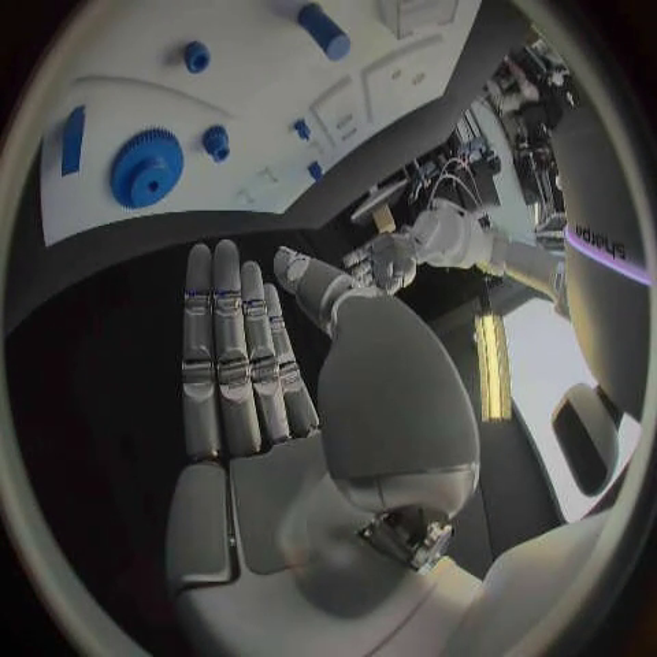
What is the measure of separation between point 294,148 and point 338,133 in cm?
6.8

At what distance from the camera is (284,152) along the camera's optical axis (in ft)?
0.659

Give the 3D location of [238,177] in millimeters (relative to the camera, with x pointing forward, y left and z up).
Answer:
(190, 107, 153)

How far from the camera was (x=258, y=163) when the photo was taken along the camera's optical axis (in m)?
0.191

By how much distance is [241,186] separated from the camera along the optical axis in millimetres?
213

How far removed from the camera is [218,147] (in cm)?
10.6

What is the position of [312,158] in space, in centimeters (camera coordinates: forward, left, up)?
(25.2, 1.7, 22.1)

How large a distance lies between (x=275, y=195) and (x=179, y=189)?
188mm

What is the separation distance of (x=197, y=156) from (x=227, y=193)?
87 millimetres

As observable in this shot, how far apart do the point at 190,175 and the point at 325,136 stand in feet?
0.609

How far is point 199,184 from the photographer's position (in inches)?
5.99

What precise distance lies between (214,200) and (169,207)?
65 mm

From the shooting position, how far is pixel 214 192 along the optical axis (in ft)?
0.597

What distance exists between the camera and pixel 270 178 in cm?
23.9

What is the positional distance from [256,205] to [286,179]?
64 mm

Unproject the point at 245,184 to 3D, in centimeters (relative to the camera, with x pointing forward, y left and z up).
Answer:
(21.2, 10.7, 15.9)

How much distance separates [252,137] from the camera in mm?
146

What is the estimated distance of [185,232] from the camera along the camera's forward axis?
0.220 m
